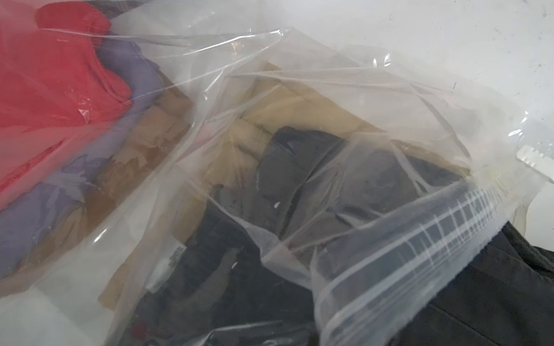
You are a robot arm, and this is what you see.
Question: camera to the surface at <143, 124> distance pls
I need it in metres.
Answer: Around 0.344 m.

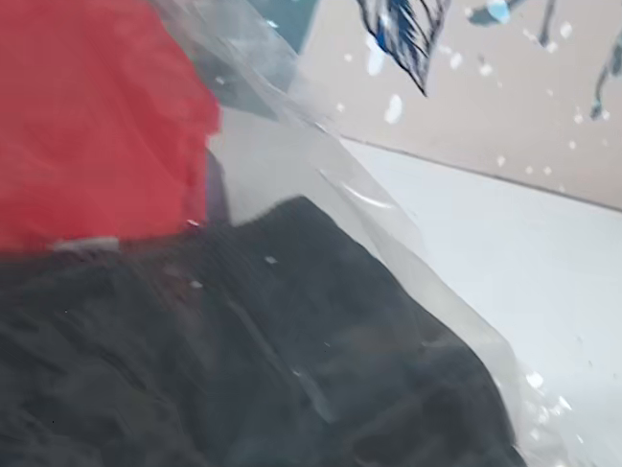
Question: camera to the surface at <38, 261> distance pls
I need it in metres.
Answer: Around 0.309 m.

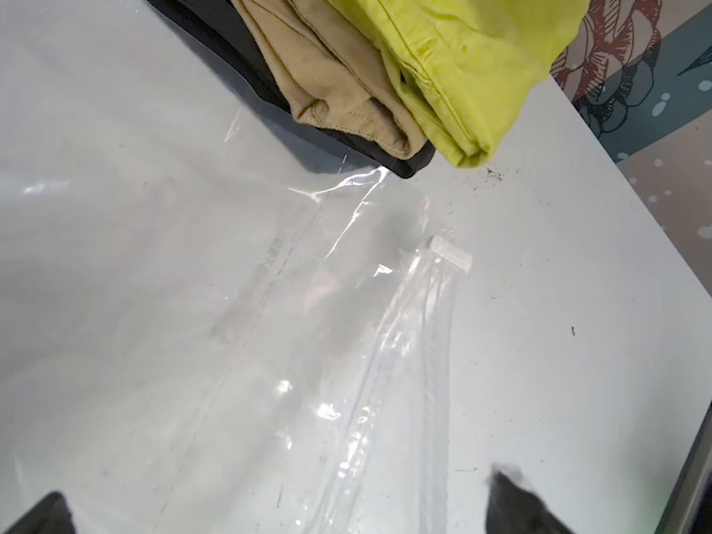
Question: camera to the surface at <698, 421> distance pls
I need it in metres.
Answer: Around 0.455 m.

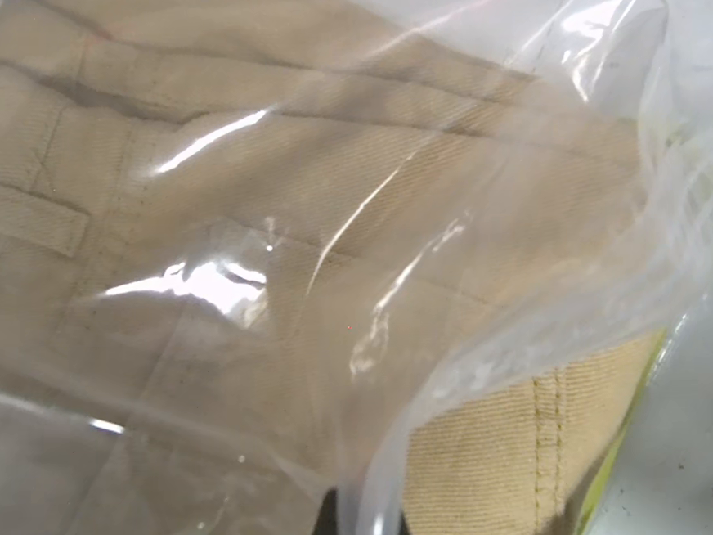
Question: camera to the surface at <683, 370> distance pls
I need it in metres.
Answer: Around 0.225 m.

